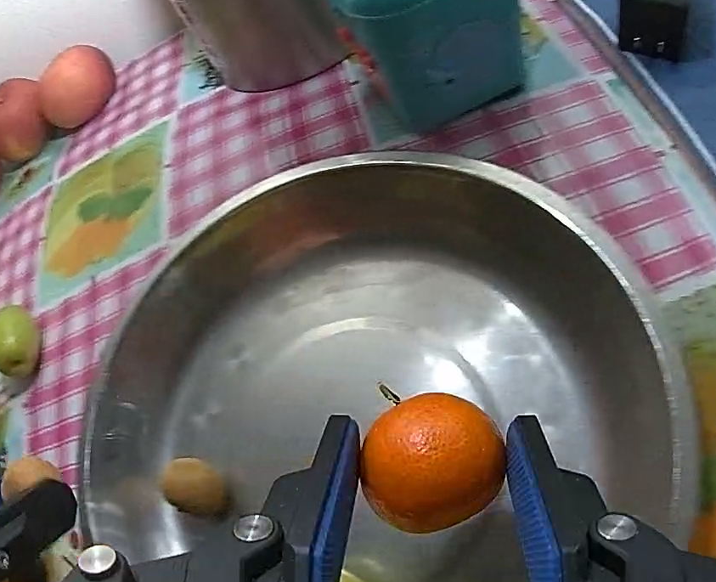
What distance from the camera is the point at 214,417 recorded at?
0.719ft

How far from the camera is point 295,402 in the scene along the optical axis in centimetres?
21.0

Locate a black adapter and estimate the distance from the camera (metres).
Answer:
[656,7], 0.202 metres

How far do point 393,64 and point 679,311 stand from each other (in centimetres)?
15.7

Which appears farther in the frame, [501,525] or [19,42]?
[19,42]

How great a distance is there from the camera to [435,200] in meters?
0.202

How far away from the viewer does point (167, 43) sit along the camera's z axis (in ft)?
1.347

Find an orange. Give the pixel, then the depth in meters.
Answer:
(435, 461), 0.107 meters

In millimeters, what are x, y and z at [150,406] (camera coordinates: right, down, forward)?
(-95, 51, 220)

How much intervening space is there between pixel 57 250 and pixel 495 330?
295 mm

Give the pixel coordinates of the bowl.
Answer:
(600,257)

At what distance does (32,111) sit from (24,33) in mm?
80

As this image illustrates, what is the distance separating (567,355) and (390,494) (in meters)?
0.096

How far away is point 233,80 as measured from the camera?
32.0 cm

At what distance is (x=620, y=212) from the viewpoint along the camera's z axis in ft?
0.646

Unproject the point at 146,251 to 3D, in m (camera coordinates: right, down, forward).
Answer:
(-0.123, -0.023, 0.284)

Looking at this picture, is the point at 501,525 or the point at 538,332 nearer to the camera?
the point at 501,525

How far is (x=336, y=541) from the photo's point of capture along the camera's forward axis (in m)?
0.082

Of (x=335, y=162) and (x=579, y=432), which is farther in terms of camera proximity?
(x=335, y=162)

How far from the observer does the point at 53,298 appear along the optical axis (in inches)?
11.82
